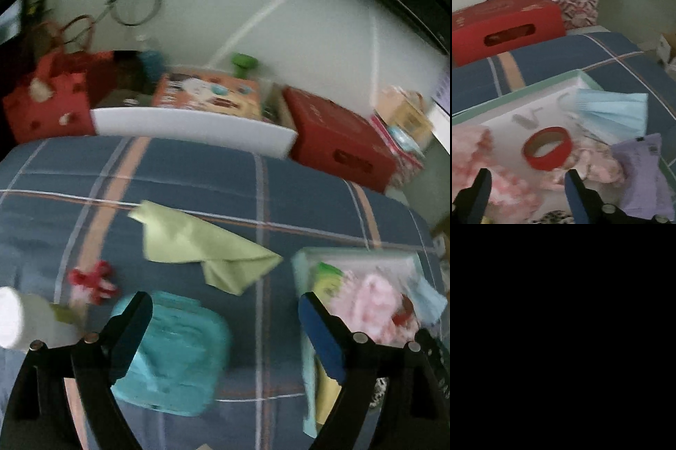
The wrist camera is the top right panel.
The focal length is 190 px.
(1) Camera-to-purple cloth @ 644,177 range? Round it.
Solution: 16 cm.
(2) Nearer to camera: the blue mask @ 610,110, or the red box @ 498,29?
Solution: The blue mask.
(3) Estimate the camera's range to the green-rimmed white tray @ 511,95. Round it.
Solution: 25 cm.
(4) Along the camera's depth axis, how much farther is the surface at 655,44 than the surface at 616,52? Round it.
Solution: 87 cm.
(5) Please tell me the depth of the surface at 474,106 as seen from the camera. Round it.
Solution: 27 cm.
(6) Find out if the surface at 470,110 is farther than 30 cm from the camera
True or false?
Solution: False.
(7) Looking at this photo, is the surface at 595,212 or the surface at 590,1 farther from where the picture was taken?
Solution: The surface at 590,1.
